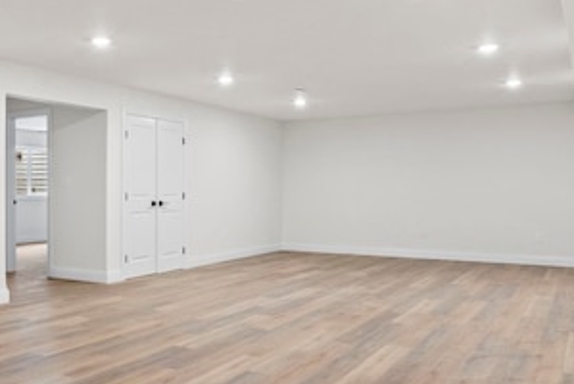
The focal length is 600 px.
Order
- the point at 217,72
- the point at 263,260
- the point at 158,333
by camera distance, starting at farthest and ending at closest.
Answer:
the point at 263,260
the point at 217,72
the point at 158,333

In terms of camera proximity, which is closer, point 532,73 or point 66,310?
point 66,310

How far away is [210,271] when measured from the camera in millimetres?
8120

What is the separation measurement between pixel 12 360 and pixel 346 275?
491 cm

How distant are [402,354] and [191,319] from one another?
1.81 metres

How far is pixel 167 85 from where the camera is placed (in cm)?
723

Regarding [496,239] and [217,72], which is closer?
[217,72]

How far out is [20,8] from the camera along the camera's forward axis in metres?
4.00

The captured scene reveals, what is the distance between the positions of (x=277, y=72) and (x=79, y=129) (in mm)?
2594

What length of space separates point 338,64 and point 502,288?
3.18 metres

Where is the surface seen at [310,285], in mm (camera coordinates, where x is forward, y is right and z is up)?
(7091, 234, -1082)

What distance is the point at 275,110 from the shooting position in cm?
957

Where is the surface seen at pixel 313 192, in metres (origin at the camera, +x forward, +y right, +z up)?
(10.86, 0.43, -0.02)

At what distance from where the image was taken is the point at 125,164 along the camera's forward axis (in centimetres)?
721

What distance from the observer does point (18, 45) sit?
16.4ft

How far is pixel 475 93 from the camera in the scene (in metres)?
8.29

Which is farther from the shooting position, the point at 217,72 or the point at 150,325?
the point at 217,72

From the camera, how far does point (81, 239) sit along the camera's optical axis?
718 centimetres

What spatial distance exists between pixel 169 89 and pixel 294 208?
4205 mm

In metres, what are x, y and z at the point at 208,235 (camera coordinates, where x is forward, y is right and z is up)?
(8.97, -1.22, -0.65)

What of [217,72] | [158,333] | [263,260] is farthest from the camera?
[263,260]

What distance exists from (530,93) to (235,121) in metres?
4.19

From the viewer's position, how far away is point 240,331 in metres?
4.76
